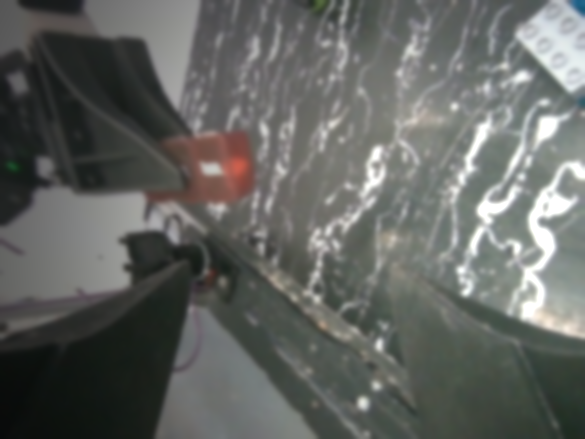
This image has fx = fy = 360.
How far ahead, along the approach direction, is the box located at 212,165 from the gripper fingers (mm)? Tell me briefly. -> Approximately 74 mm.
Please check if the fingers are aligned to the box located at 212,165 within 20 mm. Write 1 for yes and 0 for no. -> 0
